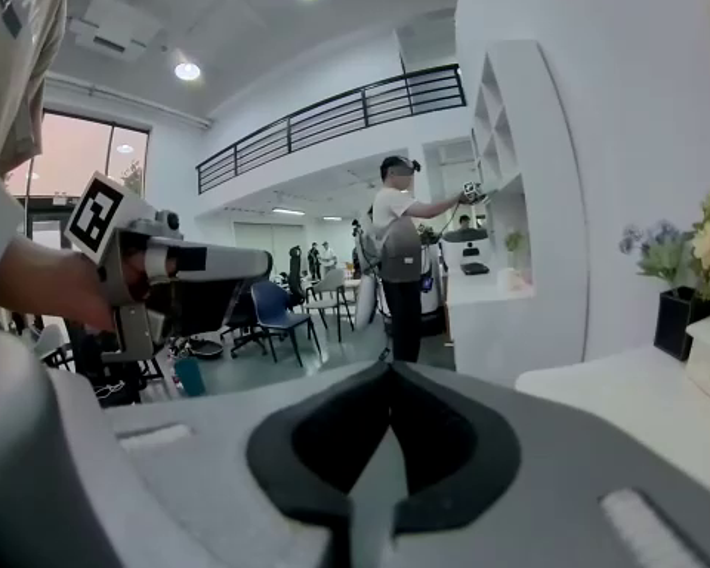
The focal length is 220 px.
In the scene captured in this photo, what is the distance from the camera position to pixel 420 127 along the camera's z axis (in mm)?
2629

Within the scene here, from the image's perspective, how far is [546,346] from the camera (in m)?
0.772

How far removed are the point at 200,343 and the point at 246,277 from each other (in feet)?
10.827

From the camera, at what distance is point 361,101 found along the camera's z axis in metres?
2.929

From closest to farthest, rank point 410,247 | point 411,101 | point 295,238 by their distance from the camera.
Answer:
1. point 410,247
2. point 411,101
3. point 295,238

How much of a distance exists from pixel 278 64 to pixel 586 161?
206.35 inches

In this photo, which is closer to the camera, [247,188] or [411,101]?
[411,101]

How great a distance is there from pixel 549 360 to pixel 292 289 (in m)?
2.930

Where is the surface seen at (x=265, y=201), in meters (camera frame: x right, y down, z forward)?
(-2.098, -1.823, 4.829)

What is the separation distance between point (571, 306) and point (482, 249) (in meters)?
1.397

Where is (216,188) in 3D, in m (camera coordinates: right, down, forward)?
(-3.116, -1.984, 4.357)

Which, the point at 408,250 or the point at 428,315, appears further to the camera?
the point at 428,315

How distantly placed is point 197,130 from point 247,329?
4981 mm

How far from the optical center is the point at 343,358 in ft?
7.380

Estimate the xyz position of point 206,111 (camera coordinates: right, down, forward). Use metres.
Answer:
(-3.737, -3.892, 3.987)

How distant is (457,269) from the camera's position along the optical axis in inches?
64.82

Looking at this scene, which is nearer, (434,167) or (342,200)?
(434,167)

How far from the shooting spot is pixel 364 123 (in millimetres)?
3001

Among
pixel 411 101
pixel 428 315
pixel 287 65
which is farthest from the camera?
pixel 287 65

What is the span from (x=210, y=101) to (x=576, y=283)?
263.24 inches

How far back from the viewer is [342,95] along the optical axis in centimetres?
299.0

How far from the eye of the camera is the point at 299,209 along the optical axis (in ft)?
17.056

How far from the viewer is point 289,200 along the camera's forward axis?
4869mm
